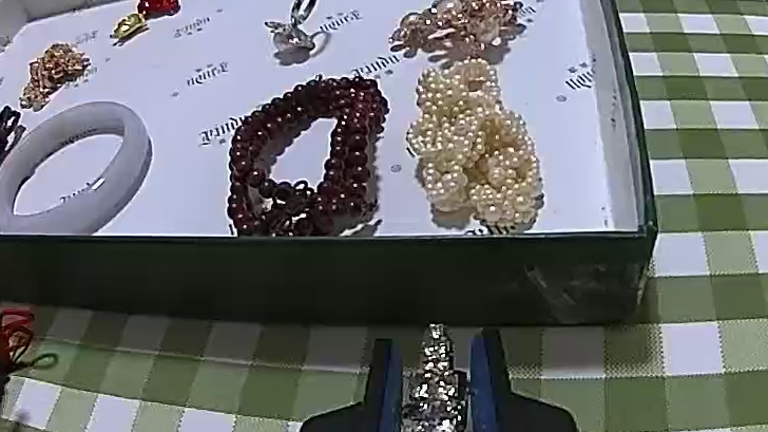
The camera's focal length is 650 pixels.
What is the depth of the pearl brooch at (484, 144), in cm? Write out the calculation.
True span ≈ 3.3 cm
Edges: (418, 166), (528, 130)
Apparent span = √((528 − 418)² + (166 − 130)²) = 116 px
Distance from the camera = focal length × true span / apparent span = 650 × 3.3 / 116 = 18.5 cm
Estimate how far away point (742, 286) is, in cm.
15.5
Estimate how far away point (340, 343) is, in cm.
16.0
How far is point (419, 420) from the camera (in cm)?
12.2
